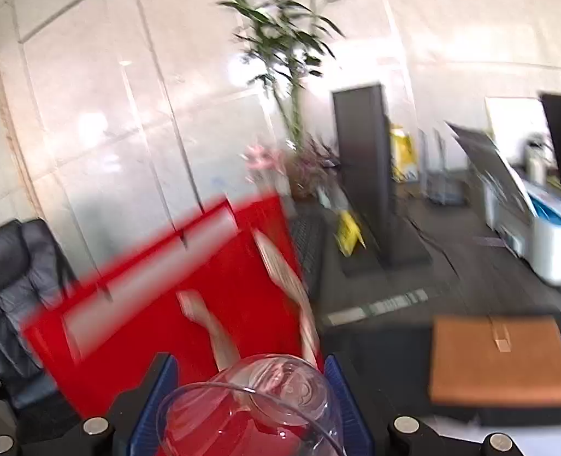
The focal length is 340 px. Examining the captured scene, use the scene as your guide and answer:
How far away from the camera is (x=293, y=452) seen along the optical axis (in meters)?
0.091

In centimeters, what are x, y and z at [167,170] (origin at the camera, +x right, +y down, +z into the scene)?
(-52.0, -28.1, 149.8)

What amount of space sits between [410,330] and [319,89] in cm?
107.5

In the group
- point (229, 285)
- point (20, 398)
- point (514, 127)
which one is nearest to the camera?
point (229, 285)

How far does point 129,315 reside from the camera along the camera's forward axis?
173 millimetres

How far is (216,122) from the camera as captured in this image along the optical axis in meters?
1.390

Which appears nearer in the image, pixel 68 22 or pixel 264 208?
pixel 264 208

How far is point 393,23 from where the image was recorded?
1.143 meters

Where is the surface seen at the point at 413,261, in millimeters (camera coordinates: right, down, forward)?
(295, 67, 700)

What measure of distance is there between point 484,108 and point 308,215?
3.149 ft

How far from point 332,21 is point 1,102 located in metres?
1.818

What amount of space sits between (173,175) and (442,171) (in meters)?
1.156

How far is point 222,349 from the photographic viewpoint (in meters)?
0.221

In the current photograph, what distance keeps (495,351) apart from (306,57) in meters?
1.187

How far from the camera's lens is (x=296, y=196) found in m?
1.348

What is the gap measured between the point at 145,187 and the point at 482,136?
1442 millimetres

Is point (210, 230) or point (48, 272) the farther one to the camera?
point (48, 272)

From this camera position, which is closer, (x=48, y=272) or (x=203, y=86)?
(x=48, y=272)

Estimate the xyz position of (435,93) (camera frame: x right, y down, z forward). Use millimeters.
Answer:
(656, -580, 1233)

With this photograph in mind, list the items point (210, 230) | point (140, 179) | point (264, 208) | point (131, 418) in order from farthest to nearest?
point (140, 179)
point (210, 230)
point (264, 208)
point (131, 418)

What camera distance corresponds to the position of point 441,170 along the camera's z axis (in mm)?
1187

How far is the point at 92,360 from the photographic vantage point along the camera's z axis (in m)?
0.149

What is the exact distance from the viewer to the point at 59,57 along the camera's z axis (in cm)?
129.6
